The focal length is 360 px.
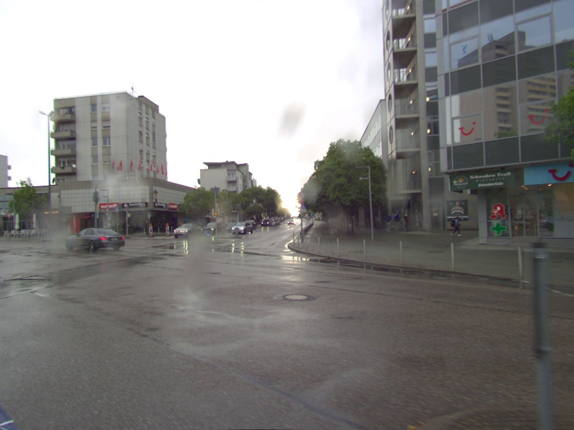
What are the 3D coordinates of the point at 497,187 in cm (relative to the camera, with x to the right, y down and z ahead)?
(1150, -147, 2051)

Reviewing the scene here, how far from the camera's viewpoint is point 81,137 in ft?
198

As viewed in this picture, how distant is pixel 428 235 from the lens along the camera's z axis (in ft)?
113

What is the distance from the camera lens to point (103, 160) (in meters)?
59.8

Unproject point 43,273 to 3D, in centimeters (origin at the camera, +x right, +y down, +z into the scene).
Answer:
(-833, 195, 1166)

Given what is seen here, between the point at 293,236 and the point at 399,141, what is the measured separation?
1085 inches

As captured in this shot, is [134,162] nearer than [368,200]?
No

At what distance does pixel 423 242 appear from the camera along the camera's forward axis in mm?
28295

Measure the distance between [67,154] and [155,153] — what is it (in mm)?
15578

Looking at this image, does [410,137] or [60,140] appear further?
[60,140]

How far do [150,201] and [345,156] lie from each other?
2841cm

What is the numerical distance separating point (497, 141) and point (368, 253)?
9.12m

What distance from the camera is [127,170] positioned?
59.4 m

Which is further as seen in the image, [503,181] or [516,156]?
[503,181]

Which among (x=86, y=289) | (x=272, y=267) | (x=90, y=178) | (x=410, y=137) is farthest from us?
(x=90, y=178)

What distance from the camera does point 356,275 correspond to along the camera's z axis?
11.9 m

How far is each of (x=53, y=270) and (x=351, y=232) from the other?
40.4 meters

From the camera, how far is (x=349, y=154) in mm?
39201

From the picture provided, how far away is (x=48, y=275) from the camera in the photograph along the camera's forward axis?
11032mm

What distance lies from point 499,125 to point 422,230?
19773mm

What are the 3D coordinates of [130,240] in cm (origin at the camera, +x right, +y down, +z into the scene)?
(-980, 153, 2170)

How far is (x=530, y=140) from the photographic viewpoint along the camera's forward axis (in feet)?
63.8

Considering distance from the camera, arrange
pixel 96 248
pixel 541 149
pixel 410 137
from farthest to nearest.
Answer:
1. pixel 410 137
2. pixel 96 248
3. pixel 541 149
